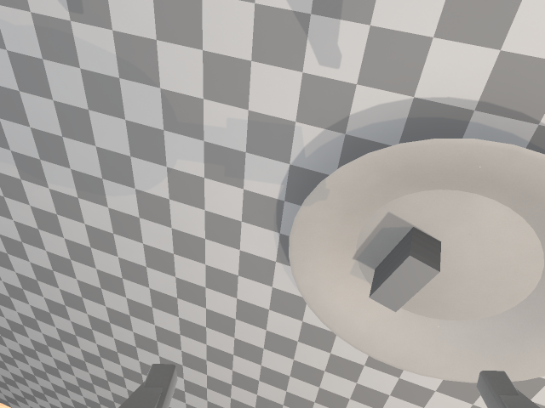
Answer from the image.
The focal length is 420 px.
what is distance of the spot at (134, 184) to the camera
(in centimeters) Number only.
30.4
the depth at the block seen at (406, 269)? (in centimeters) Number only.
22.7
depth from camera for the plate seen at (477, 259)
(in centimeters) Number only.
23.8
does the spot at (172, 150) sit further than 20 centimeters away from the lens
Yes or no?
yes
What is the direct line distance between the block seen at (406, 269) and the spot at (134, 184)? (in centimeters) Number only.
19.6
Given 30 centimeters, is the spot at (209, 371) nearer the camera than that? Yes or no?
no
